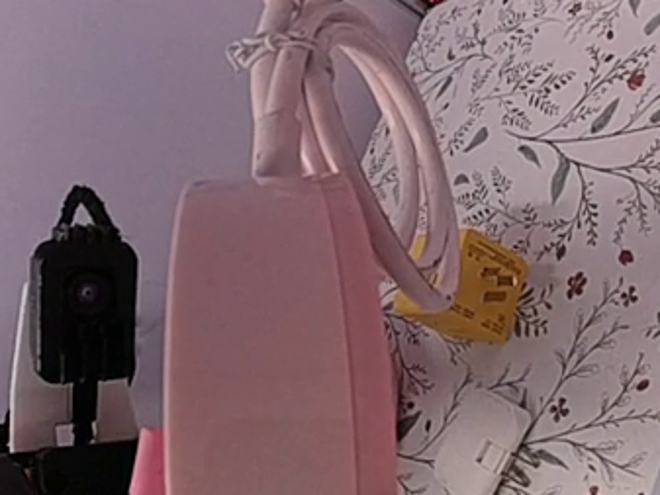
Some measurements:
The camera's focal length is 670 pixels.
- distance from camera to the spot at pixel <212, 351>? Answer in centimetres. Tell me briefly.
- The camera sees the spot at pixel <212, 351> at a depth of 8.3 centimetres.
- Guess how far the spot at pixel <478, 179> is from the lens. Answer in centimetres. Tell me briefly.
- From where the picture was taken, the spot at pixel <478, 179> is about 54.3 centimetres away.
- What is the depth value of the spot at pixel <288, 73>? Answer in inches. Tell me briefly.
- The depth of the spot at pixel <288, 73> is 5.7 inches.
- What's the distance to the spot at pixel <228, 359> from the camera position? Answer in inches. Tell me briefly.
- The spot at pixel <228, 359> appears at a camera distance of 3.2 inches.
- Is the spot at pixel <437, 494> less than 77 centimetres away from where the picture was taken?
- yes
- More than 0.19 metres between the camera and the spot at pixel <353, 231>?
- no
